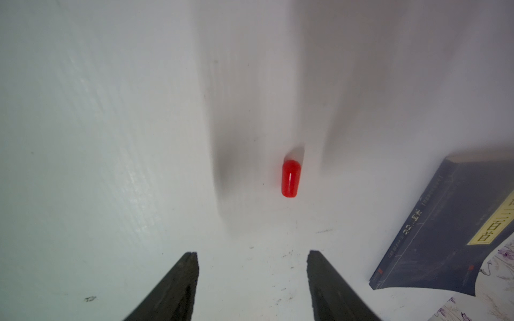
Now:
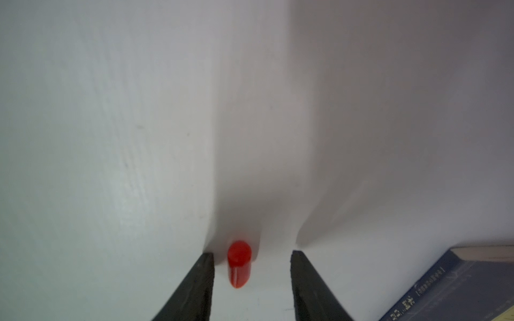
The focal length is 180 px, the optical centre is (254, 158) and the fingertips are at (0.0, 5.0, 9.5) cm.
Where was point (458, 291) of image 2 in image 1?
[455, 194]
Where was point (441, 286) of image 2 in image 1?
[441, 192]
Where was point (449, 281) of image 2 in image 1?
[447, 185]
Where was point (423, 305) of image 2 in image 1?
[428, 214]
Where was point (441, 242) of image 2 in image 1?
[438, 152]
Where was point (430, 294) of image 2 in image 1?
[433, 202]
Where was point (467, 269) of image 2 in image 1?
[460, 172]
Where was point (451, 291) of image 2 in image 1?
[450, 195]
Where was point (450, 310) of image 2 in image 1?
[451, 215]
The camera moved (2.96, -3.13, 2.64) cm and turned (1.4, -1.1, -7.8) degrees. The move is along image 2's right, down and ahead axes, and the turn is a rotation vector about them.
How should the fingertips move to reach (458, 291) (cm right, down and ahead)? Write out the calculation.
Same point in image 1: (455, 194)
Lens distortion: small, but non-square pixels can throw off triangulation
Estimated depth ≈ 13.2 cm
Right of the camera ≈ 15.0 cm
Down from the camera ≈ 9.2 cm
Offset = (right, down, depth) − fingertips = (15.0, 9.2, 13.2) − (0.0, 5.0, 9.5) = (15.0, 4.2, 3.7) cm
Would the fingertips close on that exact spot? no
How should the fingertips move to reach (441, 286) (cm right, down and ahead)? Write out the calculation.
Same point in image 1: (441, 192)
Lens distortion: small, but non-square pixels can throw off triangulation
Estimated depth ≈ 12.9 cm
Right of the camera ≈ 13.5 cm
Down from the camera ≈ 8.6 cm
Offset = (right, down, depth) − fingertips = (13.5, 8.6, 12.9) − (0.0, 5.0, 9.5) = (13.5, 3.6, 3.4) cm
Would the fingertips close on that exact spot? no
